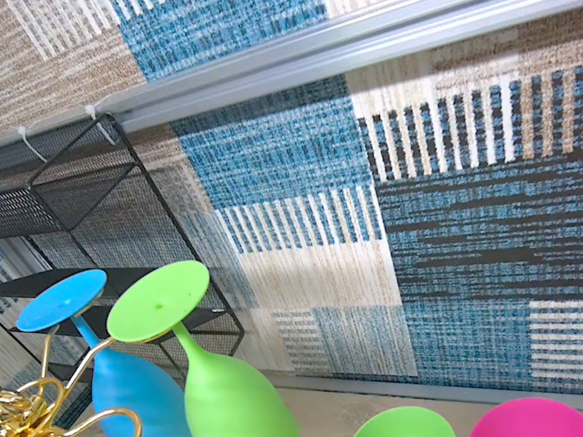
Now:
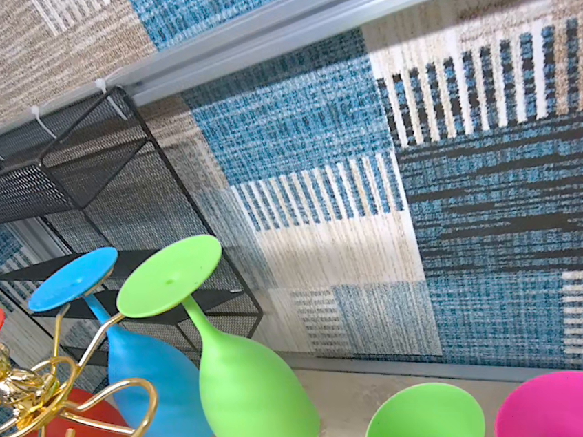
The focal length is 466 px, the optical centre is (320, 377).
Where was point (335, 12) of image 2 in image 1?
[320, 59]
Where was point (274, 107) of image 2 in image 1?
[260, 139]
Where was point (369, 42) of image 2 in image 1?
[352, 85]
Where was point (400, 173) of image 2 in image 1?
[379, 205]
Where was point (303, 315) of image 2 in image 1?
[283, 335]
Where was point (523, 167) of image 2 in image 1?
[493, 204]
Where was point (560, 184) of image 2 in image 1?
[527, 221]
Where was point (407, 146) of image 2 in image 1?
[385, 181]
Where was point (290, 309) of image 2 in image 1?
[271, 328]
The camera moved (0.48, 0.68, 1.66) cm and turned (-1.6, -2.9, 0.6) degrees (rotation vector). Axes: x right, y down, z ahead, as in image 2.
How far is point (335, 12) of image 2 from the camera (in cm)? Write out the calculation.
Match in image 1: (320, 59)
Lens distortion: small, but non-square pixels can throw off triangulation
Depth by eye ≈ 33.6 cm
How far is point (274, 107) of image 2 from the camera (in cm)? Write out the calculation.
Match in image 1: (260, 139)
Lens distortion: small, but non-square pixels can throw off triangulation
Depth by eye ≈ 46.5 cm
